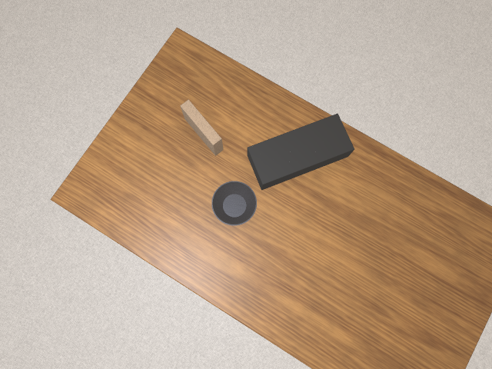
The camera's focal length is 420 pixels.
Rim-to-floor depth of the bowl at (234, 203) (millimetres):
34 mm
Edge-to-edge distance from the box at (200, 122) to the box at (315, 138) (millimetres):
61 mm
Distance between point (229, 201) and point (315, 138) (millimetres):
256 mm
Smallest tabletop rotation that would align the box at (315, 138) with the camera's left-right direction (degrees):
22 deg
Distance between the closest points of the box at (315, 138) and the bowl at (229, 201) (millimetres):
24 mm
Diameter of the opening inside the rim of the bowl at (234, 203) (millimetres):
102 mm
